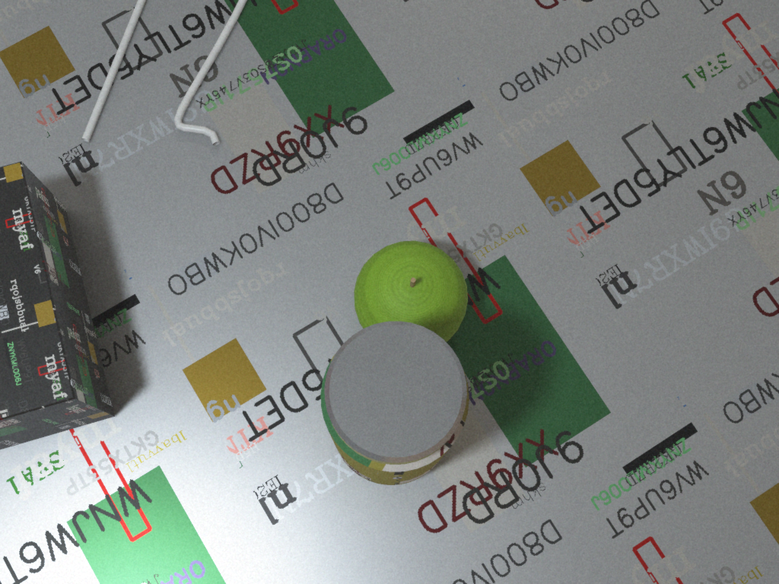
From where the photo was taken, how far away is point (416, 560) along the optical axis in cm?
52.9

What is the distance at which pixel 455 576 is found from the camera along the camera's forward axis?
52.7 centimetres

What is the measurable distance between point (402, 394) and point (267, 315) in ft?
0.56

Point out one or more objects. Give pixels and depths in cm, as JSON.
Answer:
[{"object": "jar", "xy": [394, 401], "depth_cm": 40.7}]

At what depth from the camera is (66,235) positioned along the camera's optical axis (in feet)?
1.81

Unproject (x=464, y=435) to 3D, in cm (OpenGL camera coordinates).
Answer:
(4.0, -7.7, -54.4)

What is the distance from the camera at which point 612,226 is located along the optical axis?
0.57m

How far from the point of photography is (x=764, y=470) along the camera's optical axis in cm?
54.2

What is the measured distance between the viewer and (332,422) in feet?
1.33

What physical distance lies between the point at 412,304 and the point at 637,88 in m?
0.20

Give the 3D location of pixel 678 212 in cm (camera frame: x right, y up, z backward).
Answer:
(16.4, 4.5, -57.5)

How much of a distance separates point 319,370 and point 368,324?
1.98 inches

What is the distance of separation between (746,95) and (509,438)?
0.806 ft

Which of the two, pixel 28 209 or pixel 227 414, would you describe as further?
pixel 227 414

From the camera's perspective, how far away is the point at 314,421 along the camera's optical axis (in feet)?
1.79

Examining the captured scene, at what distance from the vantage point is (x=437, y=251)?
1.711ft

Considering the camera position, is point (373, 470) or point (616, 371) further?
point (616, 371)
